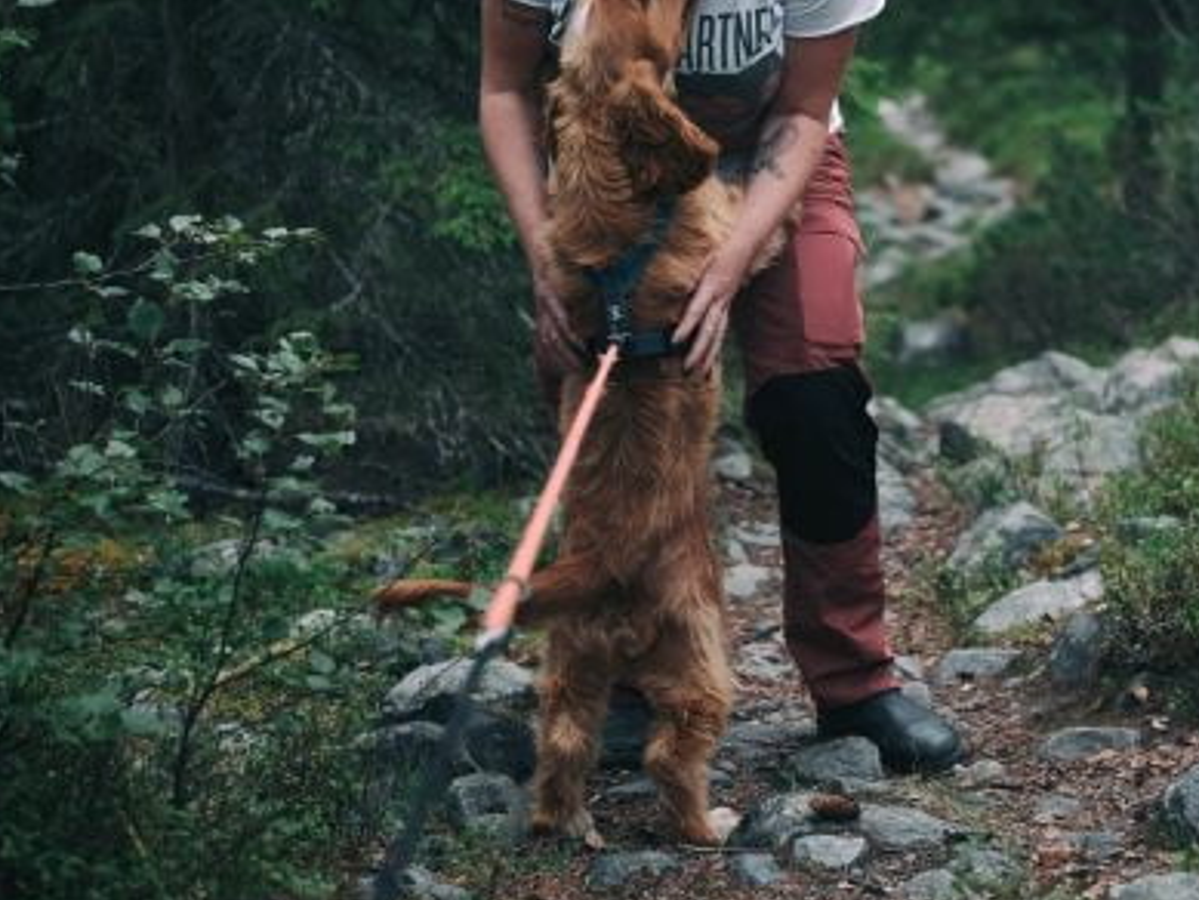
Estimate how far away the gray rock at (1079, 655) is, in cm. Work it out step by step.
Opposite edges: (1075, 612), (1075, 691)
True size ≈ 22.3 cm
Size in the image = 691 - 612 = 79 px
Focal length ≈ 2060 px
Depth = focal length * true size / size in the image = 2060 * 22.3 / 79 = 581.5 cm
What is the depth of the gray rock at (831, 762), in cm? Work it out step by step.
Opposite edges: (789, 769), (881, 760)
True size ≈ 22.9 cm
Size in the image = sqrt((881 - 789)^2 + (769 - 760)^2) = 92 px
Depth = focal length * true size / size in the image = 2060 * 22.9 / 92 = 512.8 cm
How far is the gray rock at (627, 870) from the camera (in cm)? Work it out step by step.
Opposite edges: (586, 875), (679, 861)
True size ≈ 20.5 cm
Size in the image = sqrt((679 - 586)^2 + (875 - 861)^2) = 94 px
Depth = focal length * true size / size in the image = 2060 * 20.5 / 94 = 449.3 cm
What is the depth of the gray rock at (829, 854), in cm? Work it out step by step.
Opposite edges: (791, 851), (867, 851)
True size ≈ 16.8 cm
Size in the image = 867 - 791 = 76 px
Depth = focal length * true size / size in the image = 2060 * 16.8 / 76 = 455.4 cm
